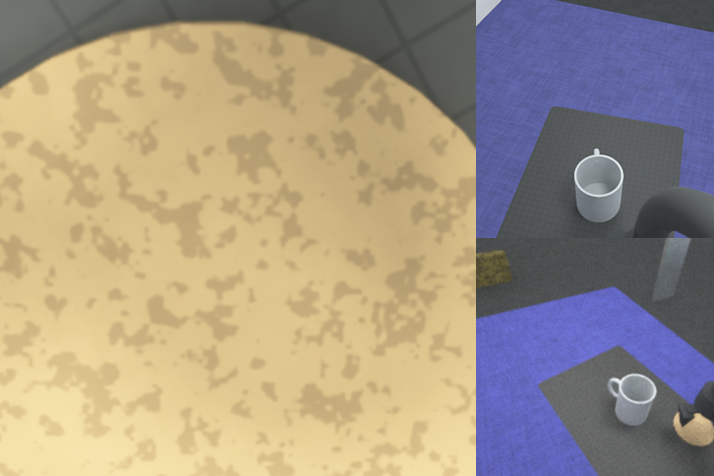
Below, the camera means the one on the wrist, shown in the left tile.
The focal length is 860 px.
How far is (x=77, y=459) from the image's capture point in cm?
13.3

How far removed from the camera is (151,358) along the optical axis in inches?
5.02

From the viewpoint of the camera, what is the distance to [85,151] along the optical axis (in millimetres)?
116

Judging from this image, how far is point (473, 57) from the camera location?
0.390 ft

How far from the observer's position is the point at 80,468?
0.133 meters

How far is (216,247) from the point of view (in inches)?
4.80

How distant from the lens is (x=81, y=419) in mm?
130

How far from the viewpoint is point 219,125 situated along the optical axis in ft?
0.381

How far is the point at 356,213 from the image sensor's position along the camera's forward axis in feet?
0.398
